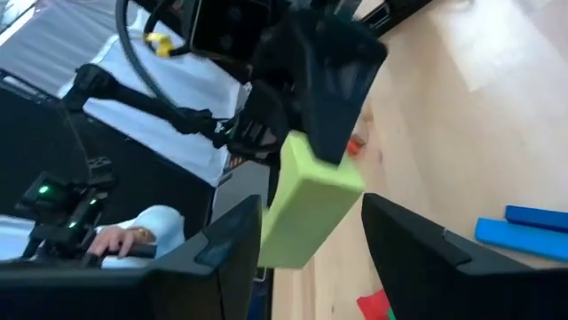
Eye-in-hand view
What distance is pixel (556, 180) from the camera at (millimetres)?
approximately 285 millimetres

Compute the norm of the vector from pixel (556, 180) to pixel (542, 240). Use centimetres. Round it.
approximately 7 centimetres

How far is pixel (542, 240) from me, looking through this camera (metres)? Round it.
approximately 0.26 metres

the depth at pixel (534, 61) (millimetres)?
approximately 352 millimetres

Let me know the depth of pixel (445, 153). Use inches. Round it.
approximately 15 inches

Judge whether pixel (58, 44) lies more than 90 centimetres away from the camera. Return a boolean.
true

